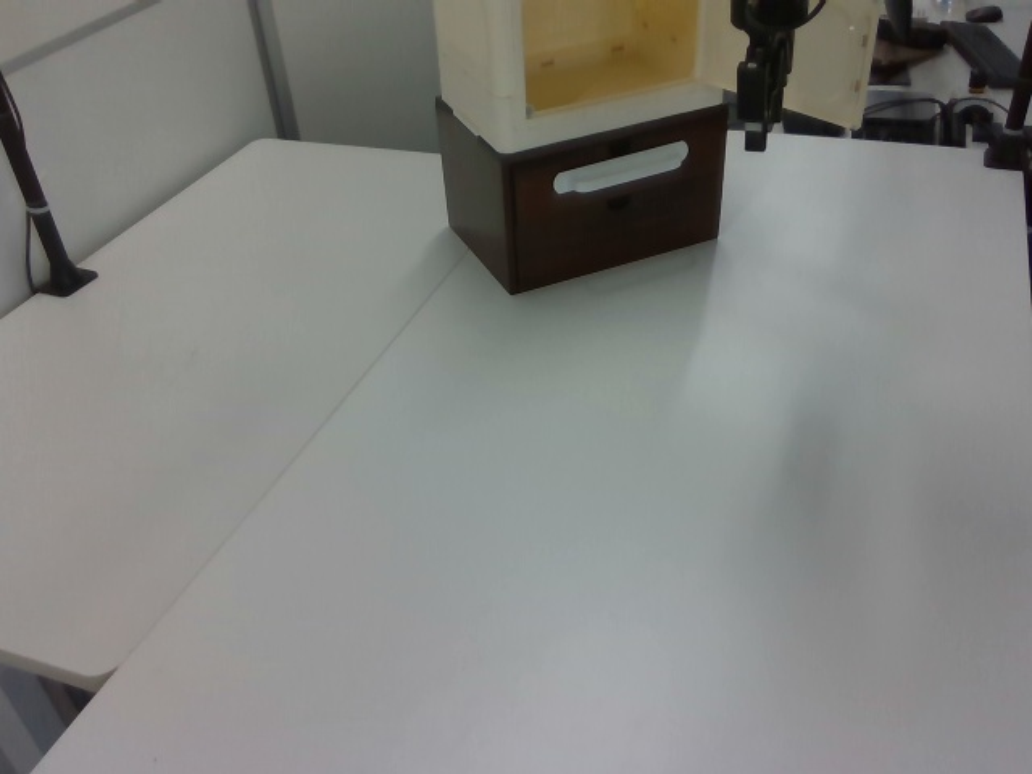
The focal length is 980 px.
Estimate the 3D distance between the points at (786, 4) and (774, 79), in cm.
7.5
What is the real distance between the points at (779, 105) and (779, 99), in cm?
0.7
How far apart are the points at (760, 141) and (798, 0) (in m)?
0.140
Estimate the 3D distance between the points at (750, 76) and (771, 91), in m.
0.045
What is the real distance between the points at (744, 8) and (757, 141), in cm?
13.2
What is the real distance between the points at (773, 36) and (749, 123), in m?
0.089
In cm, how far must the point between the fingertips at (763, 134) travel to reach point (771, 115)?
3.4
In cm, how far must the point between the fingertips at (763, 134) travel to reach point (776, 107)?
3.8
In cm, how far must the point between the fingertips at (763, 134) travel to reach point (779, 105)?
3.9
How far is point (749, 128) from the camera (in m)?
1.008
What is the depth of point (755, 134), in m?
1.009
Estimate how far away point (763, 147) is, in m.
1.022
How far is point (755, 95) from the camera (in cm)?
96.2
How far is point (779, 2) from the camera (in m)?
0.930
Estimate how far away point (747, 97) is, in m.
0.967
